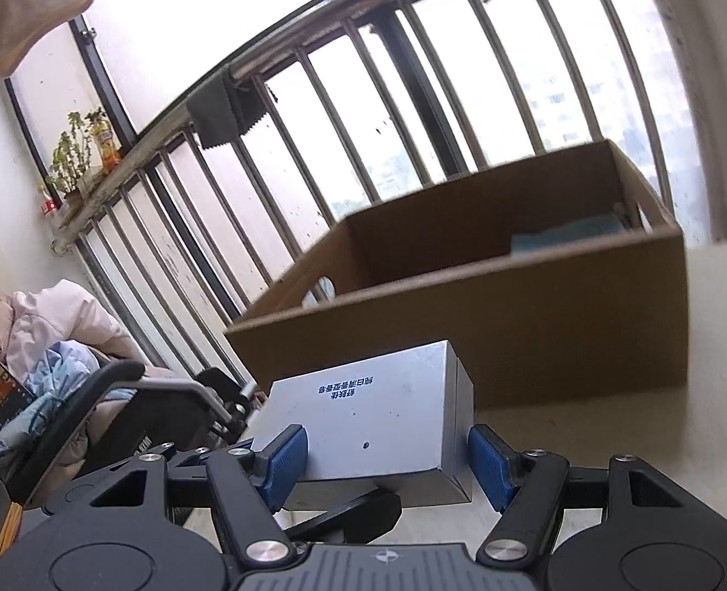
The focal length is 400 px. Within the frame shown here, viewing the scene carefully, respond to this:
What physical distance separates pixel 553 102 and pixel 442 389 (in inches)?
30.73

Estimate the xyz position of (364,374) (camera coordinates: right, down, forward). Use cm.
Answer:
(0.0, 2.8, 14.3)

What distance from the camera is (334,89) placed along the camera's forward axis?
81.9 centimetres

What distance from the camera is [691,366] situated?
8.63 inches

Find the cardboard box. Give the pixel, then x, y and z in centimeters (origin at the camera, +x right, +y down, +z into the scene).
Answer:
[500, 311], at (8.4, 0.9, 24.1)

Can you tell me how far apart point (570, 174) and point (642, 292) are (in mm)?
273

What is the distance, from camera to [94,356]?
521 mm

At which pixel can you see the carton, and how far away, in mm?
[374,416], 127 mm

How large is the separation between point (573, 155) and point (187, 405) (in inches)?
25.46

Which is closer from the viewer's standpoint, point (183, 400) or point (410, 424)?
point (410, 424)

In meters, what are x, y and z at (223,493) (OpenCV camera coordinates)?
(-0.029, 0.039, 0.071)

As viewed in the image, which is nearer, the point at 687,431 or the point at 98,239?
the point at 687,431

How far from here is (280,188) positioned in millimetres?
934

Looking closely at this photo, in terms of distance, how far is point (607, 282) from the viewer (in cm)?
20.2

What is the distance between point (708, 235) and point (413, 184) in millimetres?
707

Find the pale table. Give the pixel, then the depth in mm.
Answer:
(691, 454), 168 mm

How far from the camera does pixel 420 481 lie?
0.107m

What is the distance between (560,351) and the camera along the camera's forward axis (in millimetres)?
239

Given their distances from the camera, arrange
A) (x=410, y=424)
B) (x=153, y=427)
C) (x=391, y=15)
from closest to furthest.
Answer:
(x=410, y=424) → (x=153, y=427) → (x=391, y=15)

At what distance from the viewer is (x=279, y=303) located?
435 millimetres
